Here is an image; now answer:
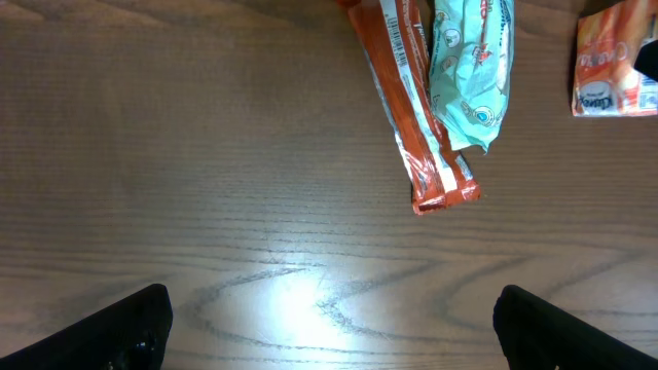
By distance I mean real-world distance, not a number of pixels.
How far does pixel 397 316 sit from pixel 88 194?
260 millimetres

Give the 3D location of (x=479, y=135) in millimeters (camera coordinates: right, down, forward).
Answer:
(95, -33, 214)

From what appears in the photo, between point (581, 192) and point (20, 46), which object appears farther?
point (581, 192)

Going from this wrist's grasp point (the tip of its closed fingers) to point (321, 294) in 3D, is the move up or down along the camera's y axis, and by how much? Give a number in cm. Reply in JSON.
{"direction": "down", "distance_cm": 5.6}

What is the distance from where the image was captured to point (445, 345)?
30.0 centimetres

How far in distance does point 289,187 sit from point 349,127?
6.4 cm

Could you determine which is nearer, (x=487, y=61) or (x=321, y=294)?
(x=487, y=61)

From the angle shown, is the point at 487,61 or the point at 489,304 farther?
the point at 489,304

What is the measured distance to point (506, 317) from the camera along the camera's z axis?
0.089 m

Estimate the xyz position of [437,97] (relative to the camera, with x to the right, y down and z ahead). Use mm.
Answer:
(68, -57, 214)

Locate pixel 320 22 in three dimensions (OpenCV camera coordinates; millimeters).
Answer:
(-8, -115, 233)

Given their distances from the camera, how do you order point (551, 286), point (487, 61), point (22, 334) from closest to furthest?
1. point (487, 61)
2. point (22, 334)
3. point (551, 286)

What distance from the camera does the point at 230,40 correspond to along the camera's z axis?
229 millimetres

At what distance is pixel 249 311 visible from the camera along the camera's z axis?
10.70 inches

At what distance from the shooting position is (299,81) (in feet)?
0.786

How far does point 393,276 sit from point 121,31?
26.9 cm

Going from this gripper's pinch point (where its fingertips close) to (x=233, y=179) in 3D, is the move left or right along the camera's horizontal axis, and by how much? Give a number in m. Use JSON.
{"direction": "left", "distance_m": 0.072}

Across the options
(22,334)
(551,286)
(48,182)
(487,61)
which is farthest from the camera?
(551,286)

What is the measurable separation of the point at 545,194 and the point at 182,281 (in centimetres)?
30.6

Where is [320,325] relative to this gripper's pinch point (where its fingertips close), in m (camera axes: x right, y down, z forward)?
(-0.009, 0.084, 0.186)

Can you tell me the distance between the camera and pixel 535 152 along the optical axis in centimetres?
27.3

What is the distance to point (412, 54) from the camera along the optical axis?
0.727ft

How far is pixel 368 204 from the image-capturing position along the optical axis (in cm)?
26.4

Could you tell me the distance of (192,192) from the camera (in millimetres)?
247

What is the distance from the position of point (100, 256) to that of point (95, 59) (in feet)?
0.463

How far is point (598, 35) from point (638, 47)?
0.030 m

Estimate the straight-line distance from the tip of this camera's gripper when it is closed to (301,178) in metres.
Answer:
0.165
